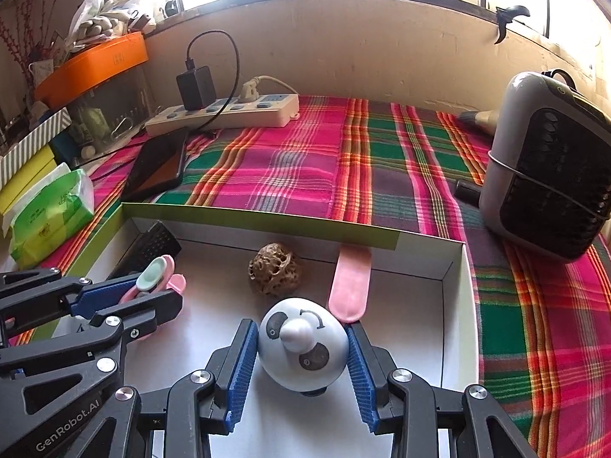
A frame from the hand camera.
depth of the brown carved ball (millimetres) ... 132
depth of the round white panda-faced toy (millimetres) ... 102
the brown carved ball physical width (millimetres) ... 27
